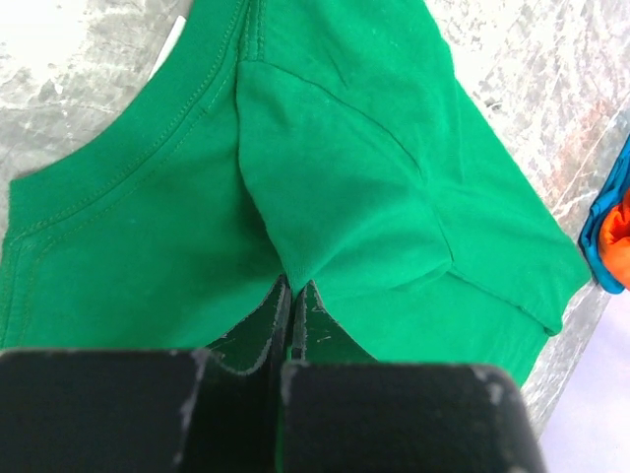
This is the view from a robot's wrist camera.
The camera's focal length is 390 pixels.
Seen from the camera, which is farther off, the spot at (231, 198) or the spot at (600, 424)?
The spot at (600, 424), I'd say.

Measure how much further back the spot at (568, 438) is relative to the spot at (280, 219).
Around 506 millimeters deeper.

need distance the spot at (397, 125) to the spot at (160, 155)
The distance is about 134 millimeters.

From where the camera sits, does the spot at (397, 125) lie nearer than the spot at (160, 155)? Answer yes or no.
No.

